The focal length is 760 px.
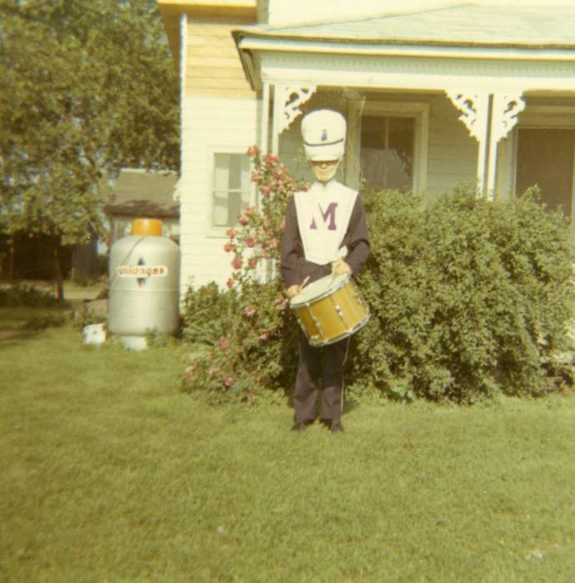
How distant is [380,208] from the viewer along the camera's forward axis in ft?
20.9

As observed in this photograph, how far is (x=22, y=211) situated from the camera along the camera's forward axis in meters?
20.1

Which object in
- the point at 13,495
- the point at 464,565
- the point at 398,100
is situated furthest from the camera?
the point at 398,100

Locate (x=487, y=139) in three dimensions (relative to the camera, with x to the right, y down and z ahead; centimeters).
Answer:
(251, -191, 959)

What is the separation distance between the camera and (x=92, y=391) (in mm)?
6566

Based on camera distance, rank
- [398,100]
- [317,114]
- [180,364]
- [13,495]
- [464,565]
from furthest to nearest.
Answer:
[398,100], [180,364], [317,114], [13,495], [464,565]

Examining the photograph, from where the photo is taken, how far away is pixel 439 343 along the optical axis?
6.06m

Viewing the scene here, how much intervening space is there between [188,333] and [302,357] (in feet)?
14.0

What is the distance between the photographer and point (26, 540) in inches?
132

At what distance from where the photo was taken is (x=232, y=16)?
10.7 metres

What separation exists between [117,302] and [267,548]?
20.6 ft

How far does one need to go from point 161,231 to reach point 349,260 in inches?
203

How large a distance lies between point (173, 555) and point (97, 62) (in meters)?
19.5

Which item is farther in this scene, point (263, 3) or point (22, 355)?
point (263, 3)

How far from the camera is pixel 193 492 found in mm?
3984

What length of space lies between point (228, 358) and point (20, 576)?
10.8ft

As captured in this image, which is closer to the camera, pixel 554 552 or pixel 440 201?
pixel 554 552

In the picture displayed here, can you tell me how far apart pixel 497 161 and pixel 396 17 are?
229 centimetres

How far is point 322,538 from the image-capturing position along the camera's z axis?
136 inches

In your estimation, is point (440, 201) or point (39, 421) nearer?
point (39, 421)

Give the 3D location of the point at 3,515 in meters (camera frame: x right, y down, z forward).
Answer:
(-1.35, 1.07, 3.64)

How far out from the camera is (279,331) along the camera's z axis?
627 cm

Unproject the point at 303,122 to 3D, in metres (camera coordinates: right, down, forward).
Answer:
(0.11, -1.17, 5.25)
